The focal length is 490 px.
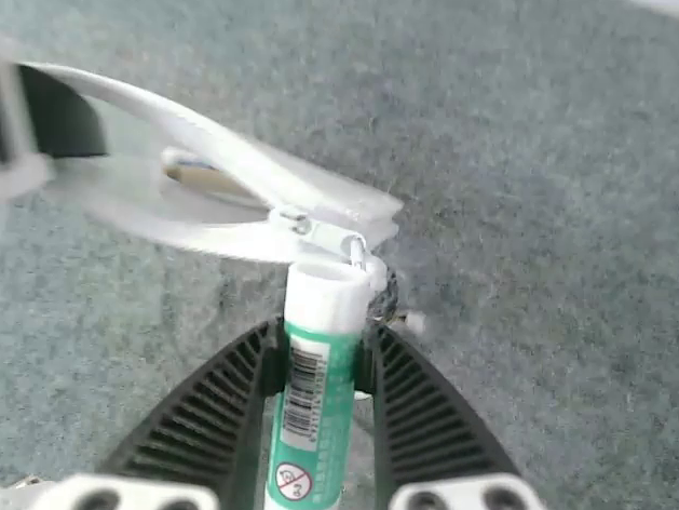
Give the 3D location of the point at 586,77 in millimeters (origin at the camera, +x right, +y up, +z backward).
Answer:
(195, 140, -381)

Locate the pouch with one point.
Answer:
(168, 218)

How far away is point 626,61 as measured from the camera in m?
0.383

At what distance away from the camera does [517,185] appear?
359 mm

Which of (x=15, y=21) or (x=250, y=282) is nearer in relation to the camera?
(x=250, y=282)

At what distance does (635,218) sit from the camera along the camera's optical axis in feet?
1.130

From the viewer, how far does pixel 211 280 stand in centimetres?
35.7

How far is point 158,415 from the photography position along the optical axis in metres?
0.092

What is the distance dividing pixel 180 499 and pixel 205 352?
280mm

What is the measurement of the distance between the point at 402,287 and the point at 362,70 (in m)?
0.184

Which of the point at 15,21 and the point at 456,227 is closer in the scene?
the point at 456,227

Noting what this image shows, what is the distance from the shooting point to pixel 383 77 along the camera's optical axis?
0.396m

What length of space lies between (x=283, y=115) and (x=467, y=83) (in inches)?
5.89

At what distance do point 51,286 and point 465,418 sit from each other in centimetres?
36.2

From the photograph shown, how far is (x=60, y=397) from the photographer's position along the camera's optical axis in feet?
1.121

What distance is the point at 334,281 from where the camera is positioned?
119 millimetres

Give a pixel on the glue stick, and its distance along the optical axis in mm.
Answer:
(310,370), 124 mm

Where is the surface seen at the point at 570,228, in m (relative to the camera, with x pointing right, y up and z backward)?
(0.165, 0.019, -0.346)
